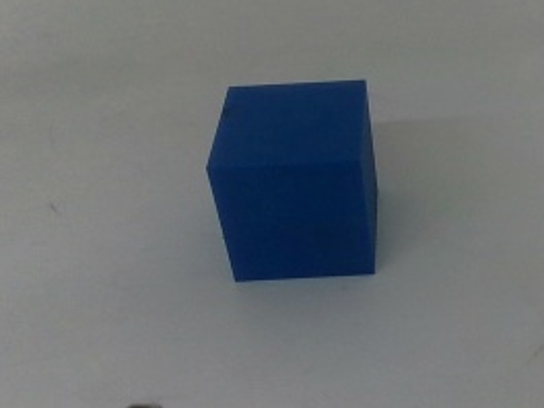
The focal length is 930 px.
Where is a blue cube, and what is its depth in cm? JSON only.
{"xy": [291, 167], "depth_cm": 30.1}
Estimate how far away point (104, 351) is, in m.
0.31
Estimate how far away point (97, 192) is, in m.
0.38
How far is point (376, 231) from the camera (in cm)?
34.8
